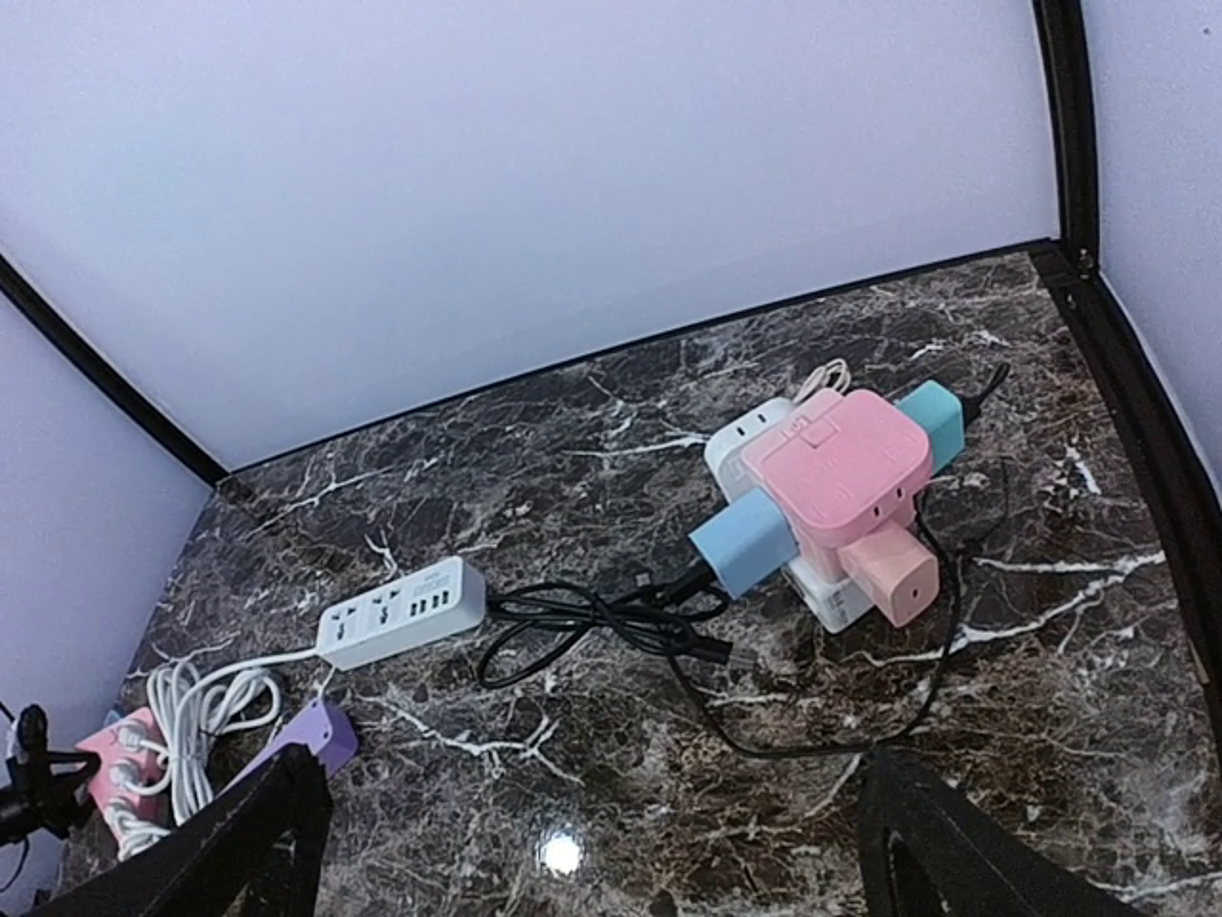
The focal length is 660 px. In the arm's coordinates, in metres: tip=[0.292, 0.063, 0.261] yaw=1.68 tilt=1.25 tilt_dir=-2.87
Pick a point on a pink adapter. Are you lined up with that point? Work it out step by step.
Pink adapter: pixel (846, 463)
Going straight down, the gripper lands at: (833, 891)
Error right in the picture ≈ 0.055 m
Error up in the picture ≈ 0.150 m
Picture right, in the arm's axes = (cos(yaw), sin(yaw)) = (cos(1.68), sin(1.68)) = (-0.109, 0.994)
Picture up, in the arm's axes = (-sin(yaw), cos(yaw)) = (-0.994, -0.109)
Move = error right × picture right + error up × picture up = 0.055 × (-0.109, 0.994) + 0.150 × (-0.994, -0.109) = (-0.155, 0.038) m
Target = tip + move = (0.292, 0.063) + (-0.155, 0.038) = (0.137, 0.101) m
Distance to move = √((-0.155)² + 0.038²) = 0.160 m
Lined up (within 0.02 m)? 0.160 ≥ 0.02, so no
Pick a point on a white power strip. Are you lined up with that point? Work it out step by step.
White power strip: pixel (434, 602)
Going straight down, the gripper lands at: (833, 891)
Error right in the picture ≈ -0.248 m
Error up in the picture ≈ 0.223 m
Picture right, in the arm's axes = (cos(yaw), sin(yaw)) = (cos(1.68), sin(1.68)) = (-0.109, 0.994)
Picture up, in the arm's axes = (-sin(yaw), cos(yaw)) = (-0.994, -0.109)
Move = error right × picture right + error up × picture up = -0.248 × (-0.109, 0.994) + 0.223 × (-0.994, -0.109) = (-0.195, -0.271) m
Target = tip + move = (0.292, 0.063) + (-0.195, -0.271) = (0.097, -0.208) m
Distance to move = √((-0.195)² + (-0.271)²) = 0.334 m
Lined up (within 0.02 m)? 0.334 ≥ 0.02, so no
